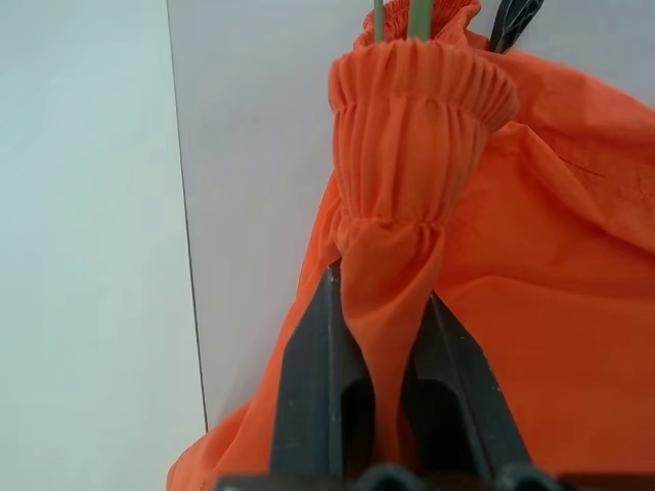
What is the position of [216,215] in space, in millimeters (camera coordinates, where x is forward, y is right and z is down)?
(330, -91, -26)

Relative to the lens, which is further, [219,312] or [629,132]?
[219,312]

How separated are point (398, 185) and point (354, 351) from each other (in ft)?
0.09

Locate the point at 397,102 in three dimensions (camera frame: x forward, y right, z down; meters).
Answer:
(0.065, 0.011, -0.023)

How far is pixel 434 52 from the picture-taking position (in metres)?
0.06

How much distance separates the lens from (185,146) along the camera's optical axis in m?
0.36

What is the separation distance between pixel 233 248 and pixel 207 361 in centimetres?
8.7

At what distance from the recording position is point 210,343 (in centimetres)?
29.9

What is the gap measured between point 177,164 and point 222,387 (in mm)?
199

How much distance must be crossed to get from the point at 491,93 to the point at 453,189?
0.02 m

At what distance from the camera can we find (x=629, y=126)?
0.18 meters

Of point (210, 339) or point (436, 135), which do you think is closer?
point (436, 135)

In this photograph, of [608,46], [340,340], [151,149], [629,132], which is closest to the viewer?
[340,340]

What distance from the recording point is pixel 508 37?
279mm

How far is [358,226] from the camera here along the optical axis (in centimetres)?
6.7

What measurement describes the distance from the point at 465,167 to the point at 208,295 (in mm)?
276

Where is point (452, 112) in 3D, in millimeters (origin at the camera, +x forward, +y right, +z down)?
(65, 20, -22)

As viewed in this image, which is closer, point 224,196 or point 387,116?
point 387,116

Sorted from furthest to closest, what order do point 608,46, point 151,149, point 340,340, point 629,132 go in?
1. point 151,149
2. point 608,46
3. point 629,132
4. point 340,340

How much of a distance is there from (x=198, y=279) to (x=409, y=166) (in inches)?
11.13

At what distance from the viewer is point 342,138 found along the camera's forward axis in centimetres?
7.1

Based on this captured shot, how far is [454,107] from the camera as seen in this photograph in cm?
6.5

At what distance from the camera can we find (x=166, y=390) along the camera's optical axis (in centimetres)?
30.2
